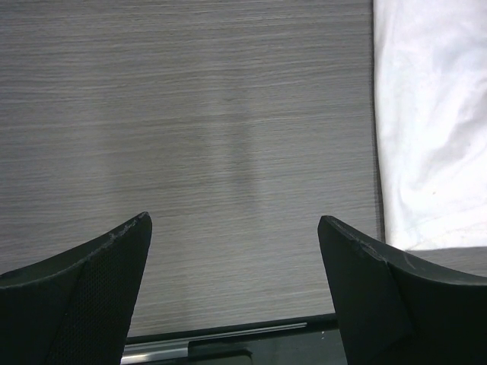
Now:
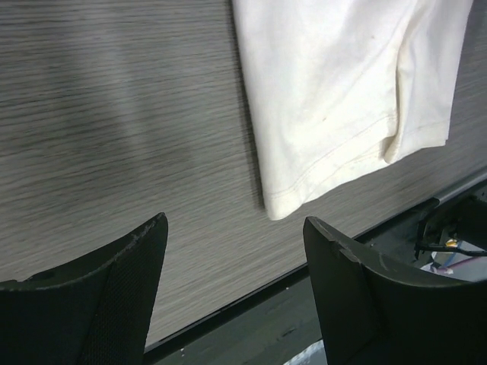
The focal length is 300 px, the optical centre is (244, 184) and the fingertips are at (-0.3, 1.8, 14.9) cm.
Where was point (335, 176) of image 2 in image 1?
[446, 238]
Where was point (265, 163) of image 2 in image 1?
[387, 210]
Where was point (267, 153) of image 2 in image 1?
[389, 204]
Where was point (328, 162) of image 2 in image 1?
[437, 224]
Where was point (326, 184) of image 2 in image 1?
[437, 242]
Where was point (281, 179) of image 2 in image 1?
[398, 223]
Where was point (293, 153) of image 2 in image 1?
[408, 209]
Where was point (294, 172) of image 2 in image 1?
[408, 222]
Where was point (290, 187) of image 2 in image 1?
[404, 230]
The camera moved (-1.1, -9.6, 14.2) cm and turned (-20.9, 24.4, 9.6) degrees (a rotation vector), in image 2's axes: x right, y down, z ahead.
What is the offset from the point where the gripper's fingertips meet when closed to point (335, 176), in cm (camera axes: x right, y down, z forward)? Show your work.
Same point in image 1: (446, 238)
Lens distortion: small
Corrected for the turn = (446, 238) rotated by (20.9, -24.4, -9.6) degrees = (292, 107)
Shift in y = 107 - 176 = -69 px
Pixels from centre = 107 - 184 = -77 px
Depth = (focal length * move down - pixels from centre * move ahead) / shift = (300 * (-9.6) - (-77) * 14.2) / (-69) = (-2880 - (-1093.4)) / (-69) = -1786.6 / (-69) = 25.9 cm
Right of the camera ≈ 8.0 cm
Down from the camera ≈ -0.6 cm
From the fingertips = (right, down, depth) - fingertips = (8.0, -0.6, 25.9) - (-0.3, 1.8, 14.9) = (8.3, -2.4, 11.0) cm
Between the fingers? no
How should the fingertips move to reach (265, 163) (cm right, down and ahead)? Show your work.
Same point in image 1: (387, 210)
Lens distortion: small
Corrected for the turn = (387, 210) rotated by (20.9, -24.4, -9.6) degrees = (245, 87)
Shift in y = 87 - 163 = -76 px
Pixels from centre = 87 - 184 = -97 px
Depth = (focal length * move down - pixels from centre * move ahead) / shift = (300 * (-9.6) - (-97) * 14.2) / (-76) = (-2880 - (-1377.4)) / (-76) = -1502.6 / (-76) = 19.8 cm
Right of the camera = (x - centre x) * depth / focal length = (265 - 244) * 19.8 / 300 = 1.4 cm
Down from the camera = (y - centre y) * depth / focal length = (163 - 184) * 19.8 / 300 = -1.4 cm
From the fingertips = (right, down, depth) - fingertips = (1.4, -1.4, 19.8) - (-0.3, 1.8, 14.9) = (1.7, -3.2, 4.9) cm
Between the fingers? no
